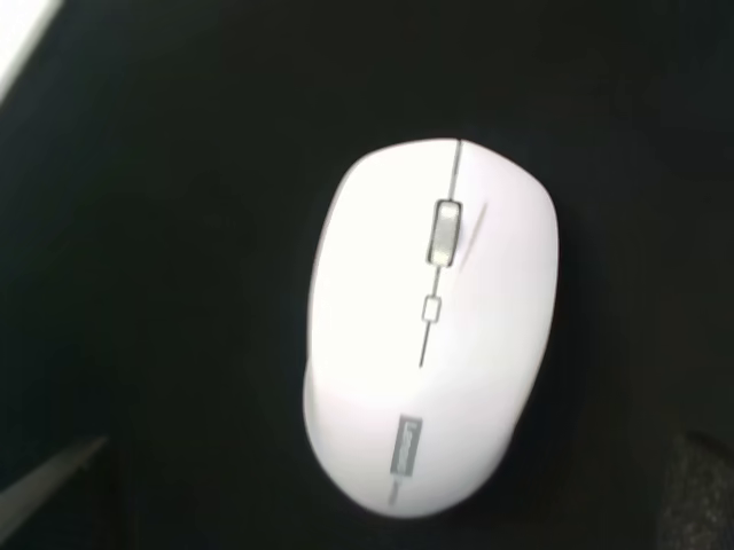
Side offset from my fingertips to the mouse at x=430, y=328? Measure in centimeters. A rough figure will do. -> Right: 1 centimeter.
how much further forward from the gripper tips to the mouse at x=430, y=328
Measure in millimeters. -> Roughly 40 millimeters.
